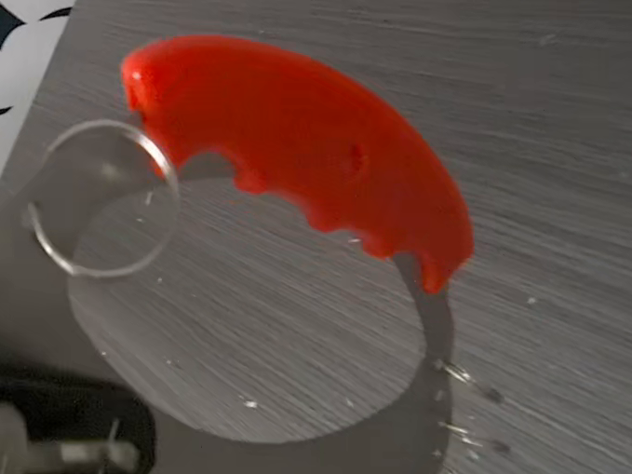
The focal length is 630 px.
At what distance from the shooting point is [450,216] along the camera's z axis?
0.17 m

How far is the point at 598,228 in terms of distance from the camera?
1.092ft

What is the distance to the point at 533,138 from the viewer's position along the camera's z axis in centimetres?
35.7

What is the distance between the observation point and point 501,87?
37.2 centimetres

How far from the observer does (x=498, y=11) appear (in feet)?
1.26

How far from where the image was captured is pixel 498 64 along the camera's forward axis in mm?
376

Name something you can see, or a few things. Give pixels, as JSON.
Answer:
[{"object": "small split ring", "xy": [105, 201]}]

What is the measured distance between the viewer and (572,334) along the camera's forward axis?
0.33 m

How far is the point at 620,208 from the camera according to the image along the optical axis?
331 millimetres
